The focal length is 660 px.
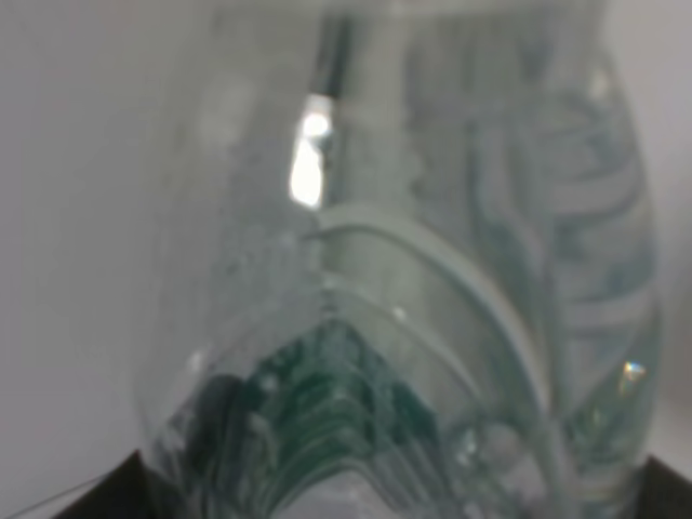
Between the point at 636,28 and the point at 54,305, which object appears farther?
the point at 54,305

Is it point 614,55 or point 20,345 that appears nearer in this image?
point 614,55

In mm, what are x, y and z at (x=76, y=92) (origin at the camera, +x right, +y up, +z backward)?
(-105, 64, -259)

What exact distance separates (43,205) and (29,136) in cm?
3.0

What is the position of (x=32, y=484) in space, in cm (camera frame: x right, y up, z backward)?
(-15.6, -11.4, -33.1)

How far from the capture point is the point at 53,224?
0.283 m

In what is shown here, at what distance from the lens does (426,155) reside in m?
0.261

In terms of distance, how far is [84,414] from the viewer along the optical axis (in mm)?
323

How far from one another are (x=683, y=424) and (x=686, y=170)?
10.8 cm

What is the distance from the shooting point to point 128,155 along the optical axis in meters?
0.275

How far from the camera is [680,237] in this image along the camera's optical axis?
0.732 feet

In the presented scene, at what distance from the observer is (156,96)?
0.882 ft

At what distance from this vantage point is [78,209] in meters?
0.282

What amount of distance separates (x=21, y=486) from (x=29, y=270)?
0.118 m

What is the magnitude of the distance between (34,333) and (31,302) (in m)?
0.016

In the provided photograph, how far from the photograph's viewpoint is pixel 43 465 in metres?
0.328

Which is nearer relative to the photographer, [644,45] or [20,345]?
[644,45]
